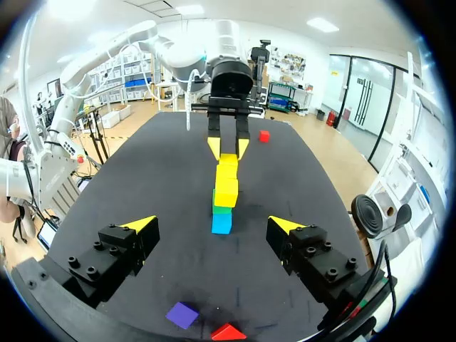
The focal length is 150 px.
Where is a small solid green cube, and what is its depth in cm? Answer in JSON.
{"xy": [216, 209], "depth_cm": 23.4}
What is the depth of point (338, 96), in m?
3.017
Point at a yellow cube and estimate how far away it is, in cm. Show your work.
Position in the image: (226, 187)
Endpoints: (225, 207), (227, 178)
Size in the image = √((227 - 225)² + (207 - 178)²) = 29 px
Physical size ≈ 4.1 cm
Distance = focal length · physical size / size in the image = 150 · 4.1 / 29 = 21.2 cm
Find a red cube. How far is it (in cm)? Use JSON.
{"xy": [265, 135], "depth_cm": 49.3}
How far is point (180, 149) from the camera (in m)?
0.436
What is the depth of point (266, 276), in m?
0.175
